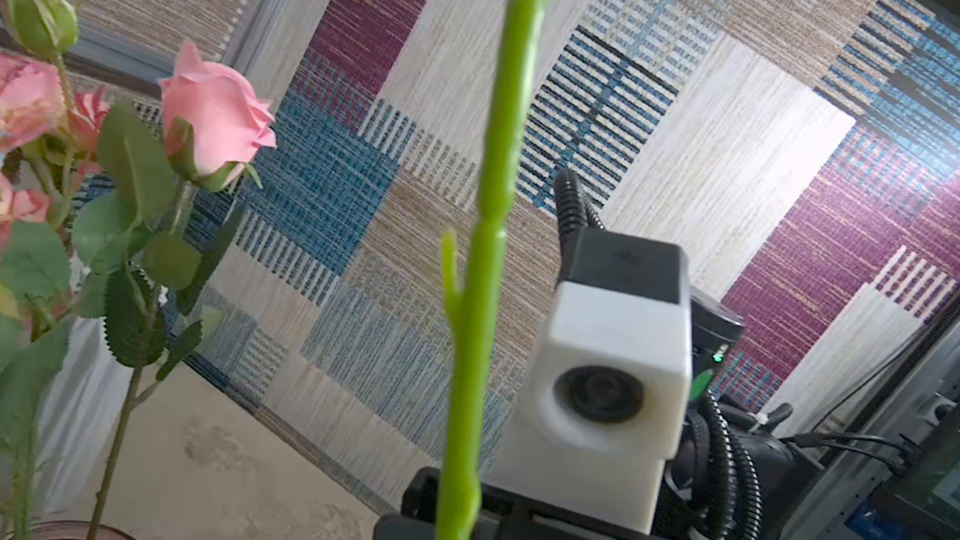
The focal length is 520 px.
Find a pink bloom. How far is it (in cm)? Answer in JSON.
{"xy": [206, 94], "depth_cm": 26.4}
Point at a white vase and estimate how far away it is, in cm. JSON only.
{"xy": [76, 413], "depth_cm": 47.1}
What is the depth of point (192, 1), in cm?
67.1
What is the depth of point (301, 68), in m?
0.779
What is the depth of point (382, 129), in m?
0.768
